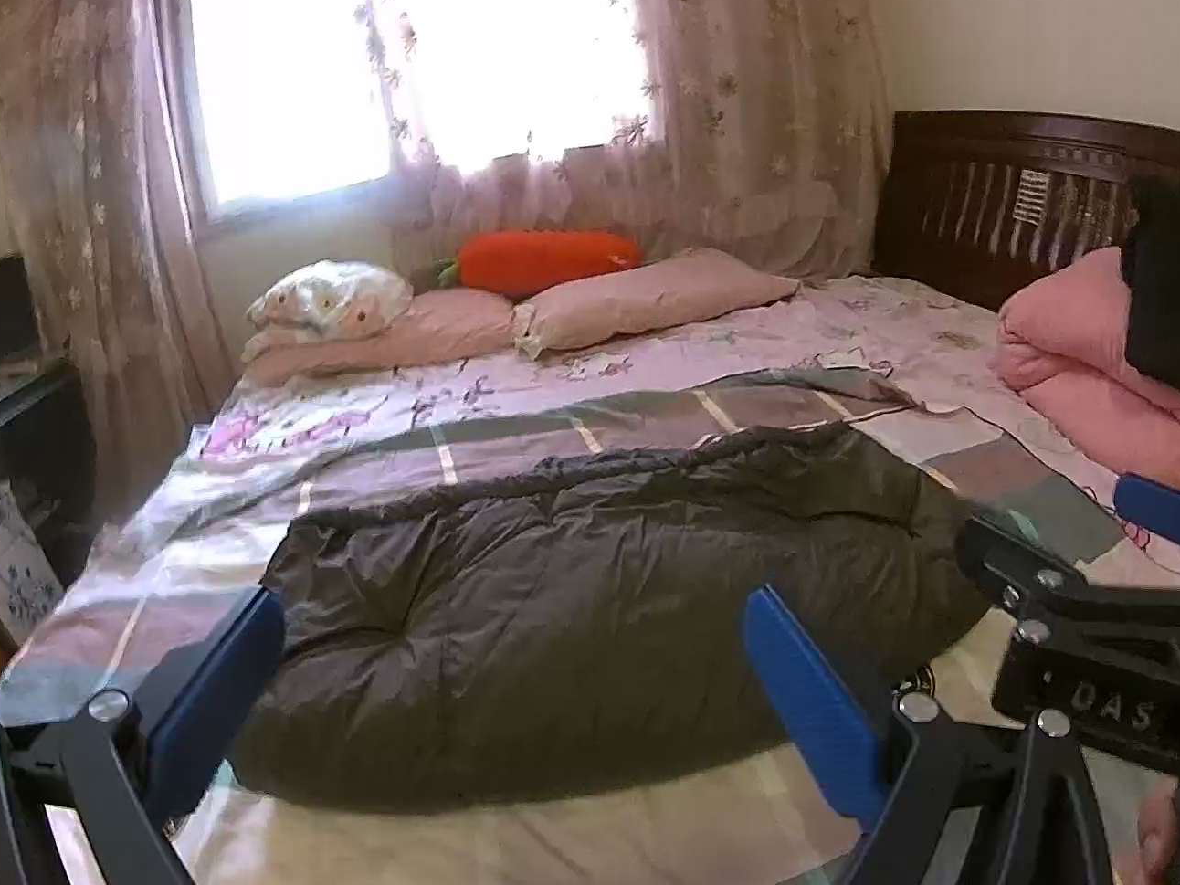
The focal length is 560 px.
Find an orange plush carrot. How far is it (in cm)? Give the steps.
Location: (500, 261)
Endpoints: (455, 264), (637, 264)
Span in the image = 637 - 455 = 182 px
Actual span: about 49.7 cm
Distance from the camera = focal length * actual span / span in the image = 560 * 49.7 / 182 = 152.9 cm
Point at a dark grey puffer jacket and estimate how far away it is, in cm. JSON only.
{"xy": [540, 632], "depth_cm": 33.2}
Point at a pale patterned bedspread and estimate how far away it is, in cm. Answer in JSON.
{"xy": [311, 879], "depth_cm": 27.9}
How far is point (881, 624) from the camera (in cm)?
32.0
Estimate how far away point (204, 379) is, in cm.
160.2
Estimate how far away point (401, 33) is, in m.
1.236
